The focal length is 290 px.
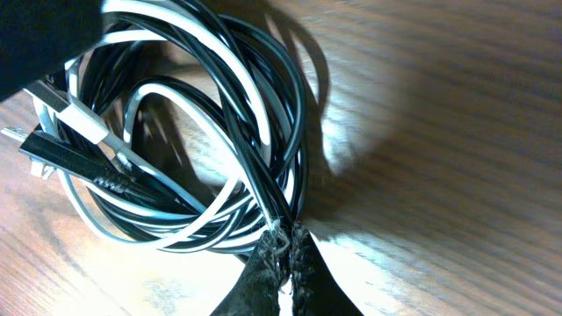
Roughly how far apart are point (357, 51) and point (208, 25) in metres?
0.04

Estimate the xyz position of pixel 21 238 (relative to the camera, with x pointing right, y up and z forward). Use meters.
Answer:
(-0.169, -0.054, 0.186)

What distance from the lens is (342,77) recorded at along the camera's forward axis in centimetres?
8.3

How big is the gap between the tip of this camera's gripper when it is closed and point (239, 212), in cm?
2.1

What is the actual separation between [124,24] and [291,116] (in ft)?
0.21

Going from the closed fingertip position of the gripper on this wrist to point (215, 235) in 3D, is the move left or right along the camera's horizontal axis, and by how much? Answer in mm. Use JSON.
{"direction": "left", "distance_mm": 23}

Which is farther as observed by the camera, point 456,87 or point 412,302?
point 412,302

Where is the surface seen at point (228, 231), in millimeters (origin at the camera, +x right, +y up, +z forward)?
(-18, -27, 102)

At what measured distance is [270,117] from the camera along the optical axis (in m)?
0.09

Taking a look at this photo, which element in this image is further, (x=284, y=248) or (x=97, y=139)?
(x=97, y=139)

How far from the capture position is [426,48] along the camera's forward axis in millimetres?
73

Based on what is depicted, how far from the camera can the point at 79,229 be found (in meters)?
0.16

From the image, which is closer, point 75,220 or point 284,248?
point 284,248

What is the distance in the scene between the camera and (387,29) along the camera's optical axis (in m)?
0.07

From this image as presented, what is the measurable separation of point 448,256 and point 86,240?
176 mm

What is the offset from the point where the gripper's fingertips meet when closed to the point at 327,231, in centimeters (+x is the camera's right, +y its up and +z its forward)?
(1.7, 0.8, 0.6)

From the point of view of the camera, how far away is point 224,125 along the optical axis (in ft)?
0.31

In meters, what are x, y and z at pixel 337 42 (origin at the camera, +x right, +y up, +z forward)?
(0.017, 0.032, 0.081)

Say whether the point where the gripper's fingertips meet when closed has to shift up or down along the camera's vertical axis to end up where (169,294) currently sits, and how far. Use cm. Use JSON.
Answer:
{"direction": "down", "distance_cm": 3.6}

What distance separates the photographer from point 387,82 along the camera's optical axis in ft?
0.26

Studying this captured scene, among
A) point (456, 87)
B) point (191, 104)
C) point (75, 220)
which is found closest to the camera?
point (456, 87)

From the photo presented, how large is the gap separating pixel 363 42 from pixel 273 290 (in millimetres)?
67

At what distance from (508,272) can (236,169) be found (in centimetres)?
8.7

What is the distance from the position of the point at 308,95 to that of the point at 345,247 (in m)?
0.05

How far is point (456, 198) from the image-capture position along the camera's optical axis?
0.08m

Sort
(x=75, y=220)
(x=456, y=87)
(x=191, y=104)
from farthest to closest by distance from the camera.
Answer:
(x=75, y=220), (x=191, y=104), (x=456, y=87)

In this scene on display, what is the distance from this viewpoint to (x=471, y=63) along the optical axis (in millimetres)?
71
